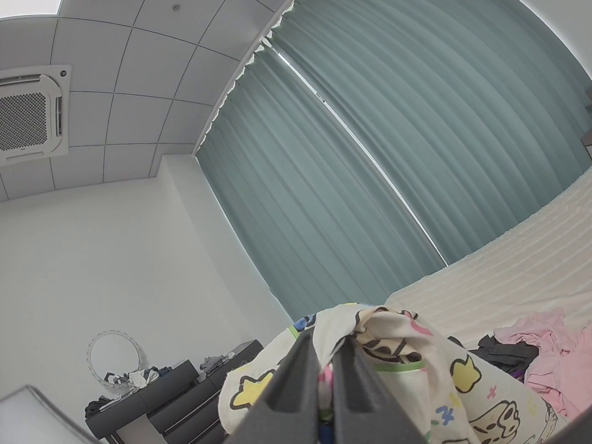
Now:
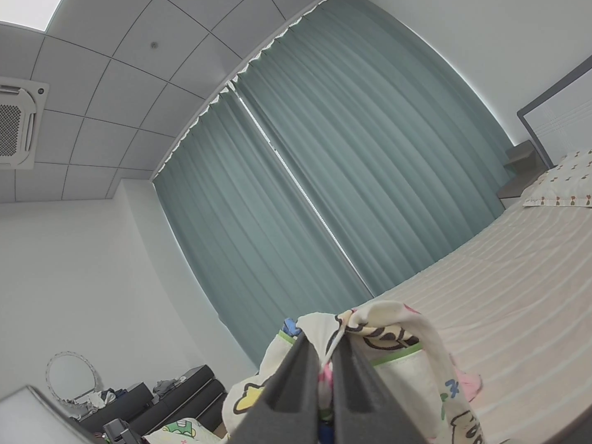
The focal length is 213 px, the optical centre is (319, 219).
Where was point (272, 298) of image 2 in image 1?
[327, 268]
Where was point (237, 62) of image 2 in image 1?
[270, 16]
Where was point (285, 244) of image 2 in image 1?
[342, 205]
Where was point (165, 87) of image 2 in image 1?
[195, 52]
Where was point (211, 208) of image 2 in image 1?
[257, 174]
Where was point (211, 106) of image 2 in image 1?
[247, 67]
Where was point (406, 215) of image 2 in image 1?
[484, 164]
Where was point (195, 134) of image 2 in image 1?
[234, 99]
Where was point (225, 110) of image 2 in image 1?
[264, 69]
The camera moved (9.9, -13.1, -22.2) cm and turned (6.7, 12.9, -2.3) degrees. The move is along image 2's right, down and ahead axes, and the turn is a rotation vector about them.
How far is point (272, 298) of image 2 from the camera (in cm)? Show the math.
In image 1: (327, 268)
Lens distortion: small
Without the rotation = (327, 268) rotated by (-6.7, -12.9, 2.3) degrees = (275, 296)
Parallax in x = 275 - 272 = 3 px, too small to triangulate
Depth ≈ 200.3 cm
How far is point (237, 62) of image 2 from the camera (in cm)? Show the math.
In image 1: (270, 16)
Lens distortion: too large to triangulate
Depth ≈ 183.6 cm
